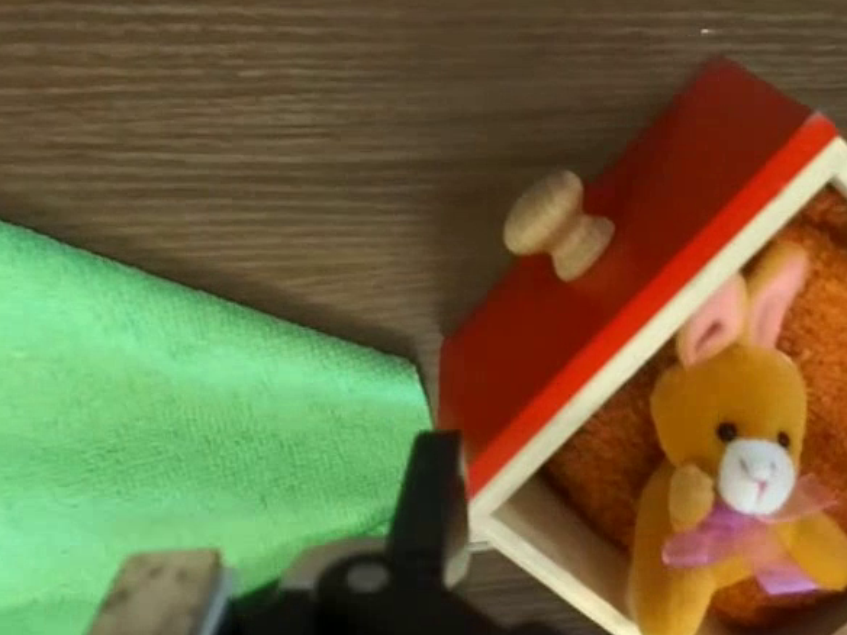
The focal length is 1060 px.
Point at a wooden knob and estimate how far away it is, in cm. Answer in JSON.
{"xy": [551, 229], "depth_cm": 26.2}
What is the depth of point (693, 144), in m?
0.267
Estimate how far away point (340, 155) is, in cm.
30.3
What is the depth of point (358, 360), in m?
0.320
